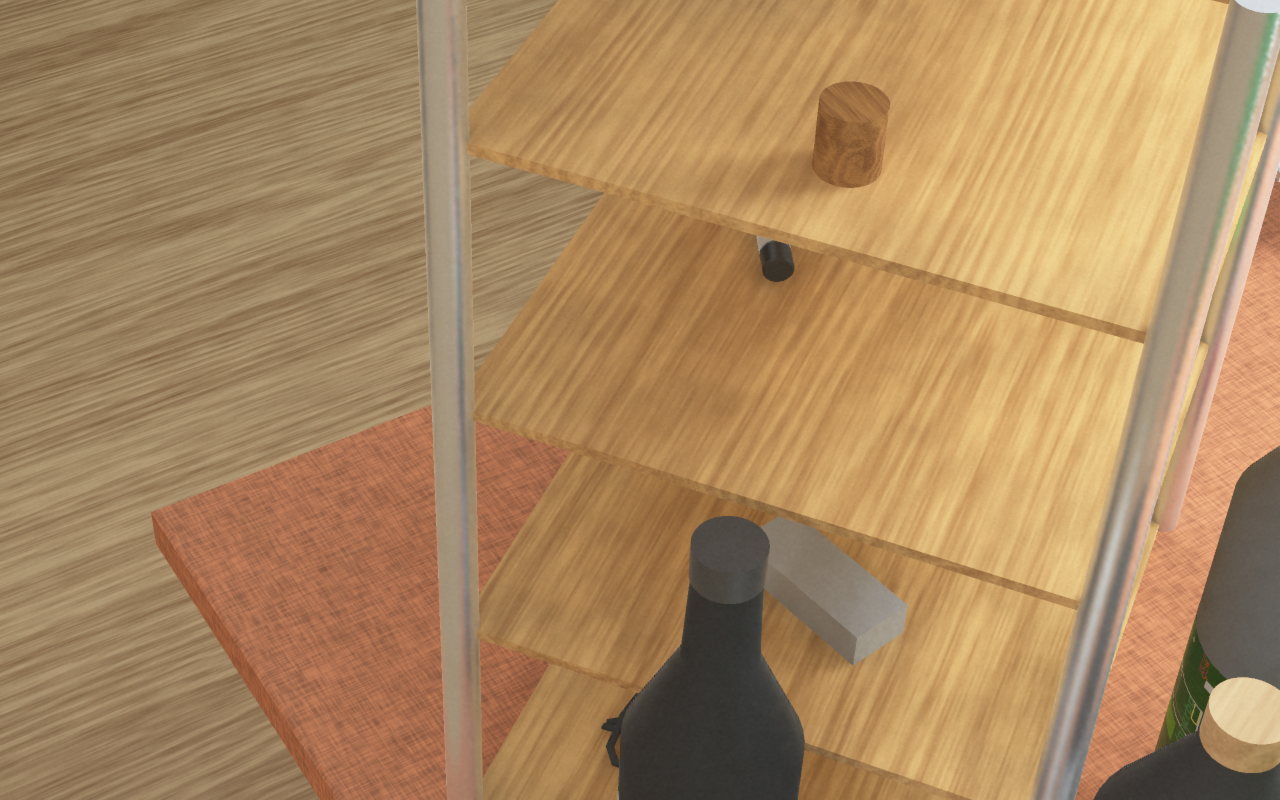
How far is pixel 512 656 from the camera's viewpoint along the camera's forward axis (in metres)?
1.189

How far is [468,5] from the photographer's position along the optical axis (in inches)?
112.30

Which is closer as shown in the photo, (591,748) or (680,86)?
(680,86)

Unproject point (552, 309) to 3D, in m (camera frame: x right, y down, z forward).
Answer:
(-0.038, -0.040, 0.971)

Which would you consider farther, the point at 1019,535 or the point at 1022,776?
the point at 1022,776

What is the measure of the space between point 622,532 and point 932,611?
0.497ft

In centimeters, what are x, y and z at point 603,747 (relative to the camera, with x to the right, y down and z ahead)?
(-1.9, 17.8, 113.9)

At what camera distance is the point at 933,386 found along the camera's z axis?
0.943m

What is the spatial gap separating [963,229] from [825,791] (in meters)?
0.414

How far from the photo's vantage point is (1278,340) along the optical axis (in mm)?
1403

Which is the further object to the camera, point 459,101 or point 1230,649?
point 1230,649

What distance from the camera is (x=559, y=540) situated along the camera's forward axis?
105.7 cm

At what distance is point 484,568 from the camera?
4.053ft

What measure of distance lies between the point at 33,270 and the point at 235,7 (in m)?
0.555

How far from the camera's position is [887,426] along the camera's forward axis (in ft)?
3.030

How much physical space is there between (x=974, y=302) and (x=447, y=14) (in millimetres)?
309

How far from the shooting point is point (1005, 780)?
96.1cm
